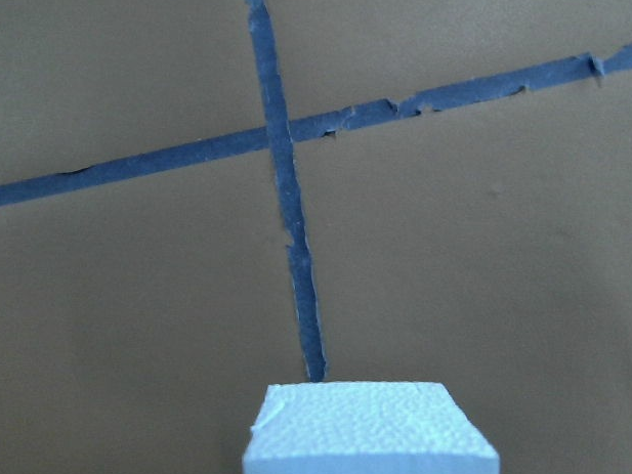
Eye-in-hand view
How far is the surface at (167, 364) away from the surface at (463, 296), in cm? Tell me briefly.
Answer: Around 12.4 centimetres.
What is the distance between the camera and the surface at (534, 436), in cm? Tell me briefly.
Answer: It's roughly 17.2 centimetres from the lens.
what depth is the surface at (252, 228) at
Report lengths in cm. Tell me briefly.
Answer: 19.9 centimetres from the camera.
